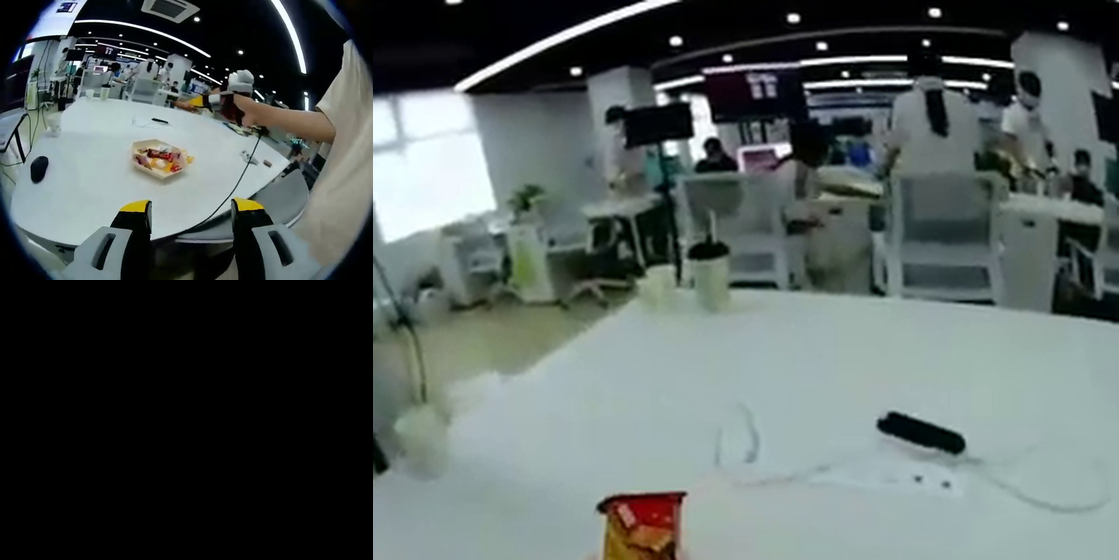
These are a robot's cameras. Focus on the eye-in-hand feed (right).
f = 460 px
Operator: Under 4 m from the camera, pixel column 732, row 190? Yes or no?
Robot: Yes
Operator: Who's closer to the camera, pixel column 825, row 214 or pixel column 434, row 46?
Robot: Should be pixel column 825, row 214.
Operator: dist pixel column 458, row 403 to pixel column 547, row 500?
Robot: Somewhere around 2.35 m.
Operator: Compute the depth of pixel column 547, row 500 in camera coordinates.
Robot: The camera is 0.44 m from pixel column 547, row 500.
